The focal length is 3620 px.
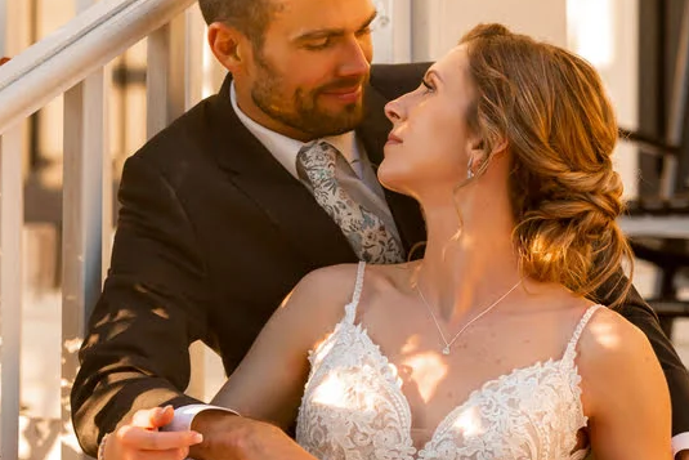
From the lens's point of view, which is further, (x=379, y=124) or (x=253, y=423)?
(x=379, y=124)

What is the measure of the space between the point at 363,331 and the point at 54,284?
603 cm

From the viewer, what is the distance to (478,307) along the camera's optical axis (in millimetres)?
4292

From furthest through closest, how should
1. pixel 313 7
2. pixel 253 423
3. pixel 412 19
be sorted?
pixel 412 19
pixel 313 7
pixel 253 423

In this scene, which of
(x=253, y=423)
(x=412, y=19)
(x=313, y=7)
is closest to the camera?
(x=253, y=423)

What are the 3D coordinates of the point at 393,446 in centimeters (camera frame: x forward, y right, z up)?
(411, 6, -25)

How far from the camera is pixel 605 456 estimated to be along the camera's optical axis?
415 centimetres

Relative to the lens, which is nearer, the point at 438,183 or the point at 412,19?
the point at 438,183

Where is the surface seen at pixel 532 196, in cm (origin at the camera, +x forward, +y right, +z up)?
(434, 22, 4)

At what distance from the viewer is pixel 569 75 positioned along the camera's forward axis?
426 cm

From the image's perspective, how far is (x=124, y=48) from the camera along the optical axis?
4.69 meters

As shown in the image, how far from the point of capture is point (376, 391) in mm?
4172

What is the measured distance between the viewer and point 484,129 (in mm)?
4240

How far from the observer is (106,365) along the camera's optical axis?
14.0 feet

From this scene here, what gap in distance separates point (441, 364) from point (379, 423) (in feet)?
0.43

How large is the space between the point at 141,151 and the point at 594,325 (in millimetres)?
754

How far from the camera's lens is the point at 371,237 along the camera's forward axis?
467cm

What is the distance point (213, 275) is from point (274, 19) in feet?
1.15

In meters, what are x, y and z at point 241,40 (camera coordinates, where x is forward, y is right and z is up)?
(4.72, -0.13, 0.25)

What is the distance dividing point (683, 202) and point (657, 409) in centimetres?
398

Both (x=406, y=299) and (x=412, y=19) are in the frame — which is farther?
(x=412, y=19)

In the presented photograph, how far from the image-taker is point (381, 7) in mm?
5560

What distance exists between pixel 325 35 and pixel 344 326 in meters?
0.49
